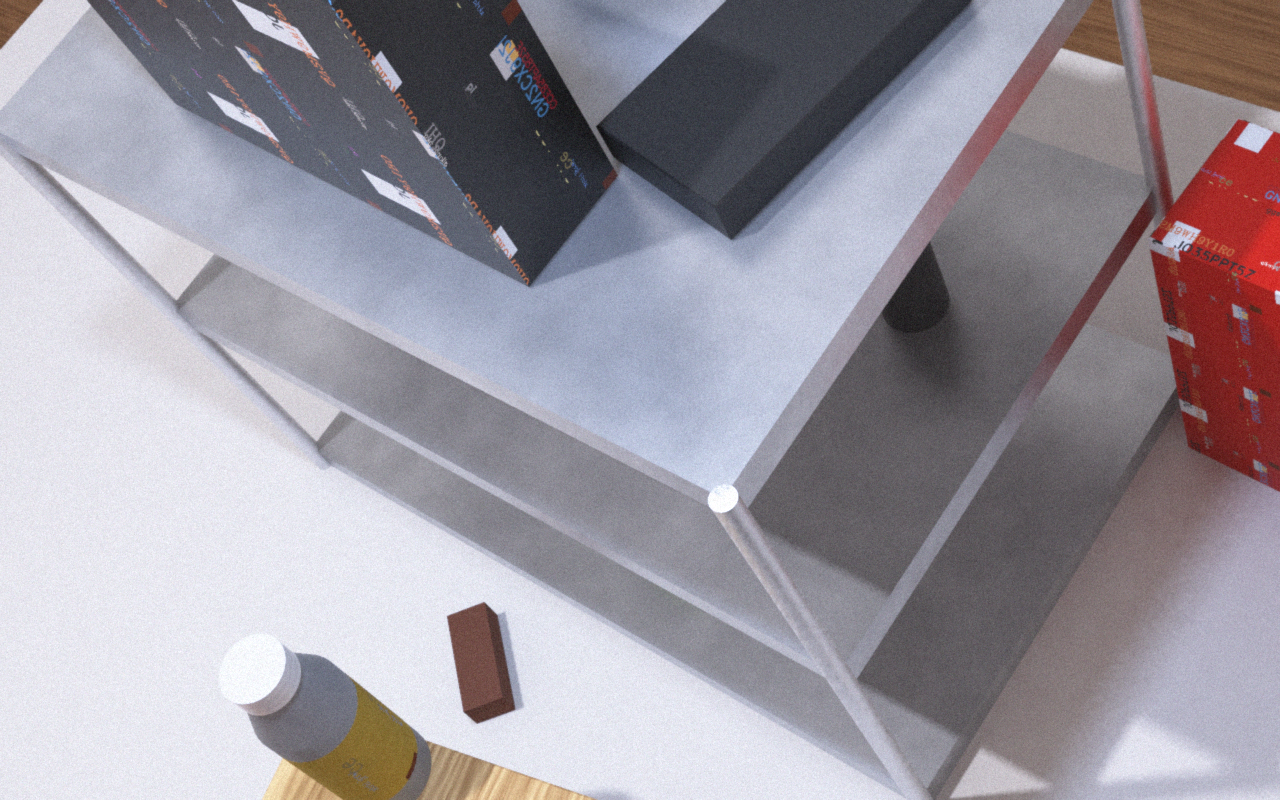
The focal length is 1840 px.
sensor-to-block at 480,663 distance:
96.6 cm.
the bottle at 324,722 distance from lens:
75.1 cm.
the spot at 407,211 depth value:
69.5 cm.
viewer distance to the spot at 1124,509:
90.7 cm.
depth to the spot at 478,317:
67.6 cm.
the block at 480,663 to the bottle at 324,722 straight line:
22.0 cm.
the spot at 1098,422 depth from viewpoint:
91.6 cm.
